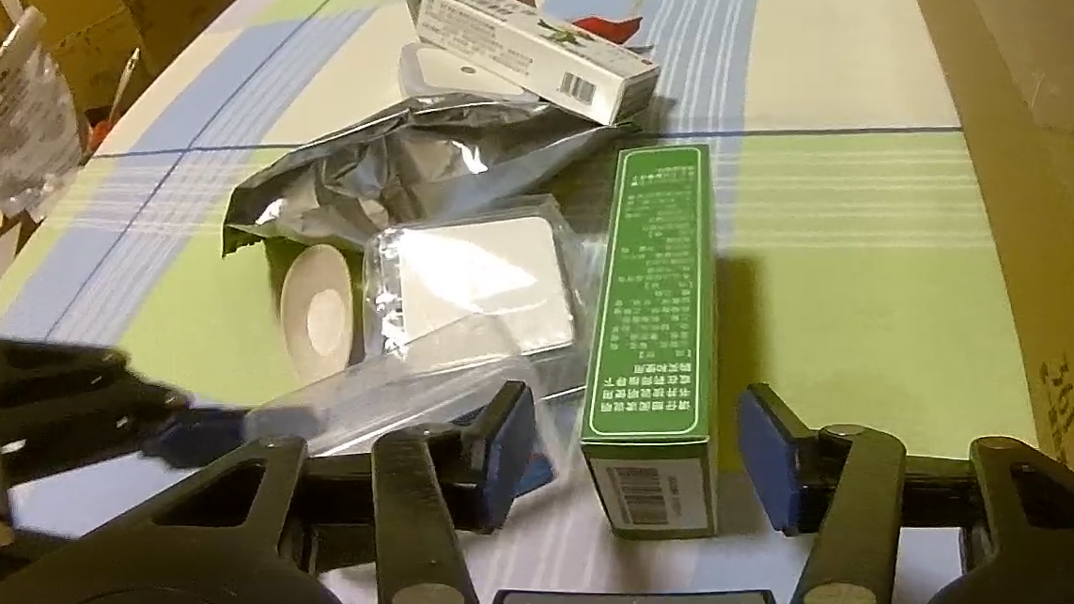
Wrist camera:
The cardboard box seen at (x=647, y=410) stays put while the small white box seen at (x=549, y=57) is moved to it. Is that move closer to the camera or farther from the camera?
=> closer
Does the cardboard box seen at (x=647, y=410) come in narrower than 6 centimetres?
=> yes
From what you can see on screen, is the cardboard box seen at (x=647, y=410) up or down from the small white box seen at (x=549, y=57)?
=> down
